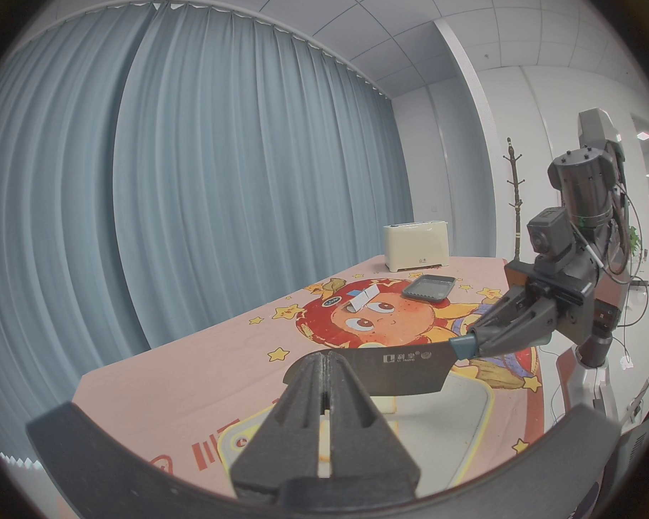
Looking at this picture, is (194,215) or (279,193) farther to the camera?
(279,193)

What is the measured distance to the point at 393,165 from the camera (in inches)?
91.74

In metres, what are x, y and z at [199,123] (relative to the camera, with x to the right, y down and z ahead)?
(-0.632, -0.704, 0.702)

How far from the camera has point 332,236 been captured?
1.466 m

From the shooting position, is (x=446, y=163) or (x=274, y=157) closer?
(x=274, y=157)

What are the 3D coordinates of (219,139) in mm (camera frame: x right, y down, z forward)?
(-558, -648, 800)

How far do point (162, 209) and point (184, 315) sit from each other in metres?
0.501

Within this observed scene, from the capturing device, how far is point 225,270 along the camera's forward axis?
0.883 meters

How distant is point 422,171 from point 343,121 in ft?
5.516

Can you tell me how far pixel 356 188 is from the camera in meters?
1.666

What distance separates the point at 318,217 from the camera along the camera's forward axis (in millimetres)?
1346

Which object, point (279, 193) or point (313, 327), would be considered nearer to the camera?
point (313, 327)

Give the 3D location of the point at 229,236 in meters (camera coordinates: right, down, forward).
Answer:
(-0.495, -0.120, 0.893)

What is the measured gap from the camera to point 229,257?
2.943 feet

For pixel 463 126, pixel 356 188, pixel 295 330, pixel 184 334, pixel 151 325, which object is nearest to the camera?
pixel 295 330

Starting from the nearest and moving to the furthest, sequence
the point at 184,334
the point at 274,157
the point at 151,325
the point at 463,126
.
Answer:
the point at 151,325
the point at 184,334
the point at 274,157
the point at 463,126

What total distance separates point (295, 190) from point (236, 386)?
114.7 centimetres

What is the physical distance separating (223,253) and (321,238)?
72.1 cm

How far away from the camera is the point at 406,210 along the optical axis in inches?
103.18

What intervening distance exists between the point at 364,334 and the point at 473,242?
2.816 m

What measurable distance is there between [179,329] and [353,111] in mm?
2352

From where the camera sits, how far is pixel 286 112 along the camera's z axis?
1.052 m

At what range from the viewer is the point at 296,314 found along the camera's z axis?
0.391 m
